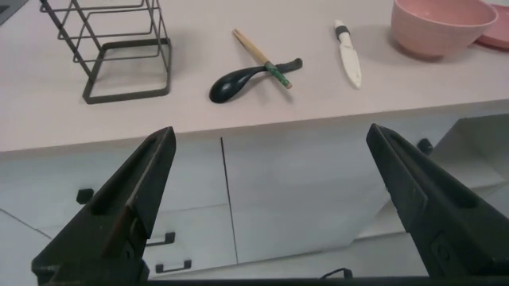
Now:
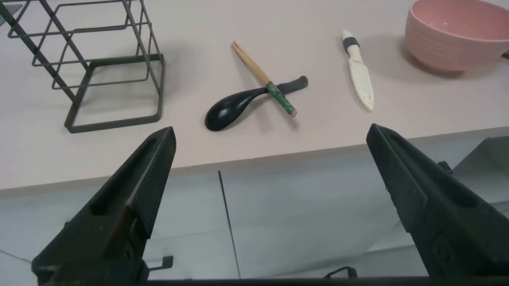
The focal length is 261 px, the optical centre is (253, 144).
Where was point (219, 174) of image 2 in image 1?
[221, 141]
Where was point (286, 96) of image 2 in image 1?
[283, 74]
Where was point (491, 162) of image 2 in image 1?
[476, 150]
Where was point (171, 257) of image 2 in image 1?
[173, 234]
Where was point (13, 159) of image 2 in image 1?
[37, 124]
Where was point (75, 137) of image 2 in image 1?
[91, 107]
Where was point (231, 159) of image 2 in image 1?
[233, 125]
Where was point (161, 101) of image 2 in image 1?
[169, 78]
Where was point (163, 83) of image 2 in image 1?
[170, 62]
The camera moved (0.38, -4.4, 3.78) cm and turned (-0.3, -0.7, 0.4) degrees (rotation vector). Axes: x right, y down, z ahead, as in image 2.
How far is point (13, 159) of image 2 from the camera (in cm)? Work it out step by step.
In image 1: (37, 124)
Lens distortion: small
Without the rotation = (37, 124) rotated by (0.3, 0.7, -0.4) degrees = (42, 124)
Shift in y = 124 - 159 = -35 px
Pixels from centre = 124 - 144 = -20 px
Depth = (focal length * move down - pixels from centre * move ahead) / shift = (261 * (-4.4) - (-20) * 3.78) / (-35) = (-1148.4 - (-75.6)) / (-35) = -1072.8 / (-35) = 30.7 cm
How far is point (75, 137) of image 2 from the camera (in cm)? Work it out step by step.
In image 1: (91, 107)
Lens distortion: small
Without the rotation = (91, 107) rotated by (0.3, 0.7, -0.4) degrees = (95, 107)
Shift in y = 107 - 137 = -30 px
Pixels from centre = 107 - 144 = -37 px
Depth = (focal length * move down - pixels from centre * move ahead) / shift = (261 * (-4.4) - (-37) * 3.78) / (-30) = (-1148.4 - (-139.86)) / (-30) = -1008.54 / (-30) = 33.6 cm
